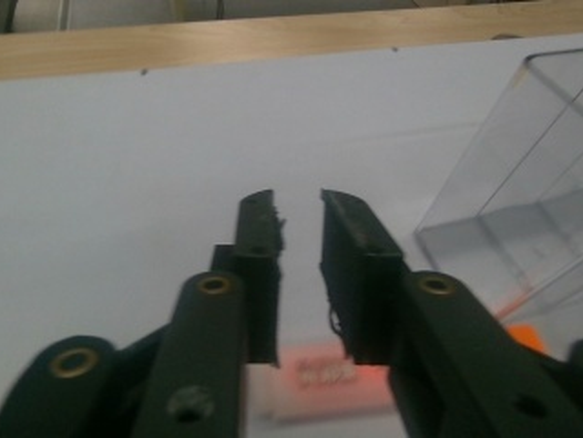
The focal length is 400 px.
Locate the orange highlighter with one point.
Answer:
(325, 376)

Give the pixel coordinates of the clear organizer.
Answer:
[547,210]

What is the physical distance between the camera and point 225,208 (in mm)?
212

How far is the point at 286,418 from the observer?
6.07 inches

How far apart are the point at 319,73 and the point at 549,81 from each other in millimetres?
182

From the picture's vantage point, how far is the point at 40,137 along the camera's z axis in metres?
0.226

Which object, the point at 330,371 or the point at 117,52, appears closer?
the point at 330,371

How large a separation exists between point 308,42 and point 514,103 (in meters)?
0.252

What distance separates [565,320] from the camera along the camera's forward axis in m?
0.200

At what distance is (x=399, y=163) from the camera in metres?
0.251

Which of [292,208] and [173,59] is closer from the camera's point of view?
[292,208]

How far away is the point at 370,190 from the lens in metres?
0.233

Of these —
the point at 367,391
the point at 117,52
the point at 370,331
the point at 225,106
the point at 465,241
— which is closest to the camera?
the point at 370,331

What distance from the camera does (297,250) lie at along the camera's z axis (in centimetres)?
20.2

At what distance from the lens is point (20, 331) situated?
158mm

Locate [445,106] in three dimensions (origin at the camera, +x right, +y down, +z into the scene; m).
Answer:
(0.110, -0.081, 0.295)

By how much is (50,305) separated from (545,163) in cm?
21.2

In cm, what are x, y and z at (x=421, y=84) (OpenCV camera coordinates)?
(9.8, -10.2, 30.8)

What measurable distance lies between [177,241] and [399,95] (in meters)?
0.197
